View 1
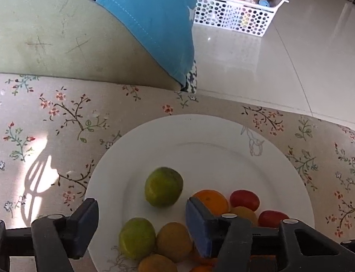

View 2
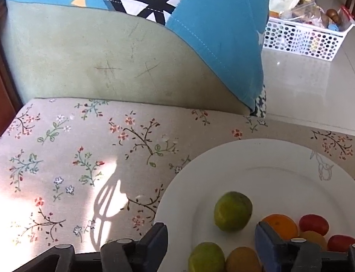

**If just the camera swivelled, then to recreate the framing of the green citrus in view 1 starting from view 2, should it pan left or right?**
Right.

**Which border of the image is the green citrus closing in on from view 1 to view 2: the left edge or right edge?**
Right edge.

